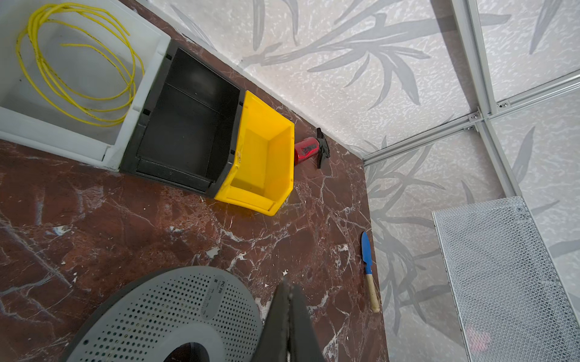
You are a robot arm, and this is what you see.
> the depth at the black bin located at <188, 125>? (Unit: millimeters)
That's 349 millimeters.
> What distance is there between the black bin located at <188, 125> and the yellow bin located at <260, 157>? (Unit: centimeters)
About 15.1 centimeters, straight-line.
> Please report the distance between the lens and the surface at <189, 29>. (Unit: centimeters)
I'd estimate 42.7 centimeters.
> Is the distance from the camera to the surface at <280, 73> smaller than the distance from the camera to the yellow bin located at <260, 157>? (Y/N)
N
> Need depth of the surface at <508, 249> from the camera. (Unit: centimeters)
50.2 centimeters from the camera.
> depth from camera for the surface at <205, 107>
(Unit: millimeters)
Around 380 millimeters.
